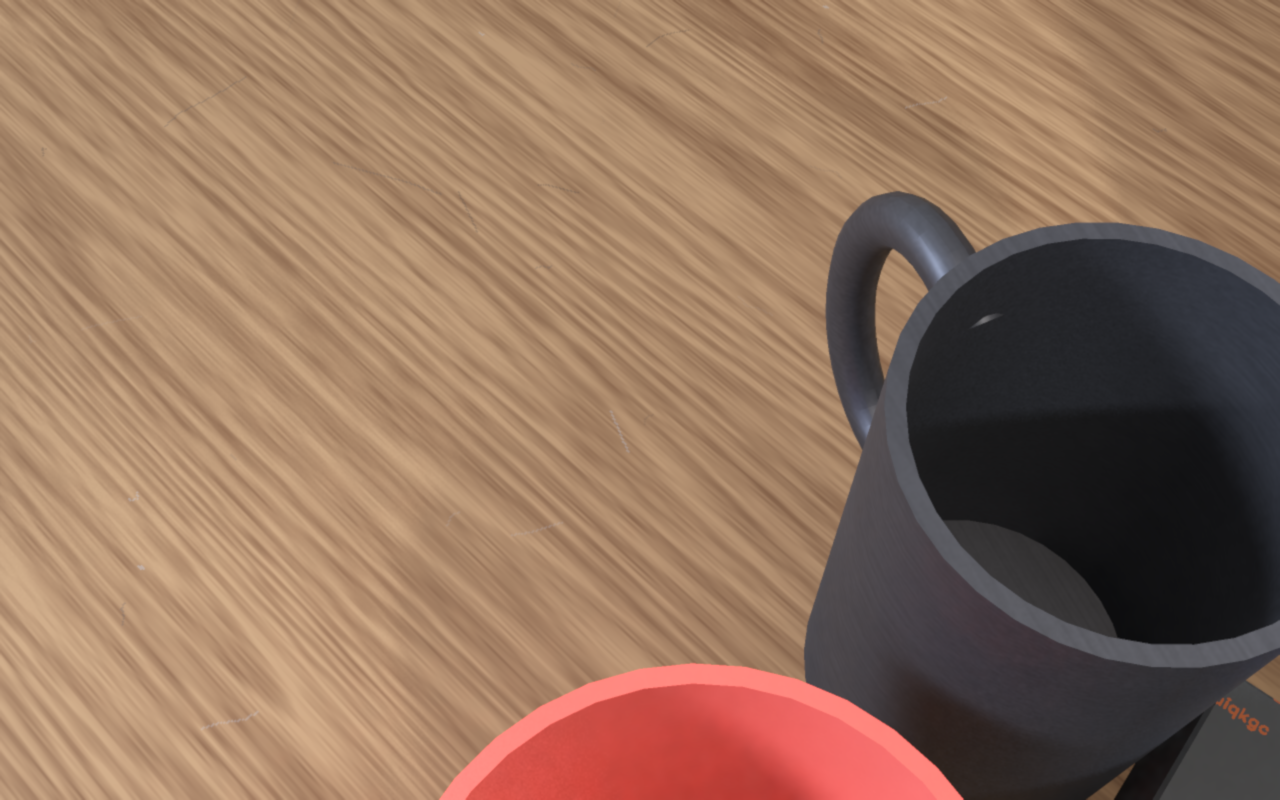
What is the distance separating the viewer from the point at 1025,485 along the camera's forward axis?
27.9cm

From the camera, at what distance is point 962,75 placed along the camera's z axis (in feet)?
1.193

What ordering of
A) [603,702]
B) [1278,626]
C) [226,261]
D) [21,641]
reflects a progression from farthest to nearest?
[226,261], [21,641], [603,702], [1278,626]

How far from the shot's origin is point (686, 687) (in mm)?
201

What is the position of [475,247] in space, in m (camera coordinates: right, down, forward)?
(-0.041, -0.038, 0.338)

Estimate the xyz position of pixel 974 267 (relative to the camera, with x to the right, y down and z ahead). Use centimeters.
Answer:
(4.9, -2.0, 20.2)

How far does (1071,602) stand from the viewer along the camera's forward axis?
0.952ft

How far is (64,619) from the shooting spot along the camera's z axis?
294mm

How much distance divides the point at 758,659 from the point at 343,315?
5.07 inches

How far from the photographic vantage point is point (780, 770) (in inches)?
8.61

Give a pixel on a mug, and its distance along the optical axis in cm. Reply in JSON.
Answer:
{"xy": [1059, 486], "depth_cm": 27.4}

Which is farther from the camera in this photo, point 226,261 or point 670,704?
point 226,261

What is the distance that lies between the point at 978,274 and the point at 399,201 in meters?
0.184

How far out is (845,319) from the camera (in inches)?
10.61

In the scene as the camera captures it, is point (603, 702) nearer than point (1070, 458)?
Yes

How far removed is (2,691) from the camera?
0.939 ft

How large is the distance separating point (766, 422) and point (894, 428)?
0.126m

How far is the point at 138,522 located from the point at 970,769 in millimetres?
186
